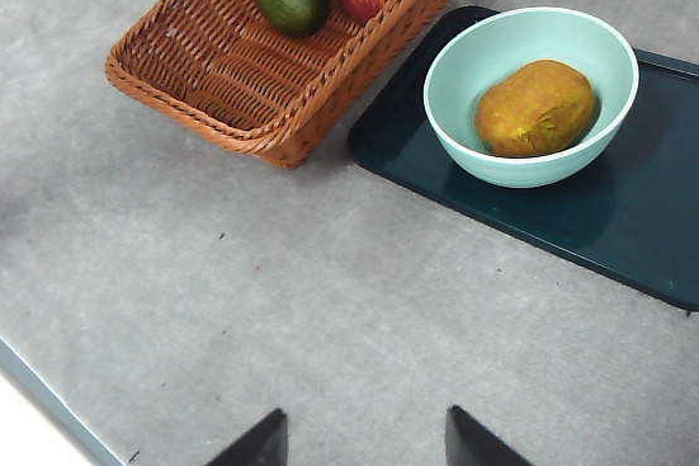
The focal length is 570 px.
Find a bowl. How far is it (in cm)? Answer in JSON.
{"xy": [504, 42], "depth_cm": 37.3}
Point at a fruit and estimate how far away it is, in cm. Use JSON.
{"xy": [529, 116], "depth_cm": 33.6}
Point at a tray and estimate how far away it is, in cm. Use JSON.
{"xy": [660, 215], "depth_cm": 33.5}
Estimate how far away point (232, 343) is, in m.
0.370
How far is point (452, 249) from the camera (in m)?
0.363
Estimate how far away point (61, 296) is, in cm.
42.3
